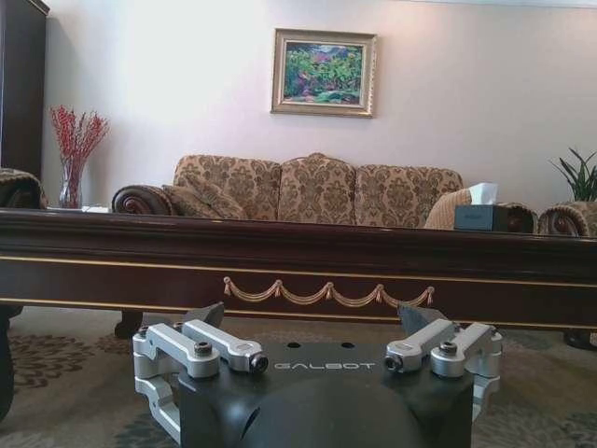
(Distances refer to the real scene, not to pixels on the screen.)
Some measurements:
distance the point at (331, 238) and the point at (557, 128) 296.8 centimetres.
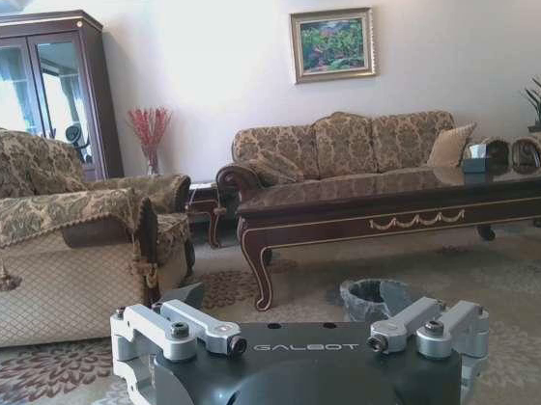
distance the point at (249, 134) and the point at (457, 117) 207.5 centimetres.
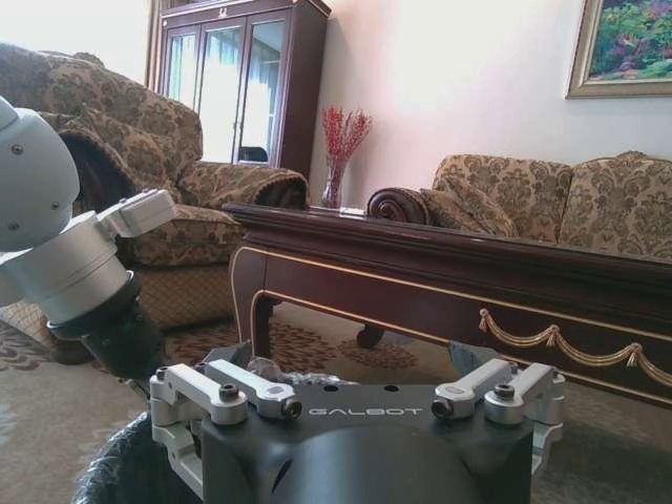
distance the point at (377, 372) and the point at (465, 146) 191.5 centimetres.
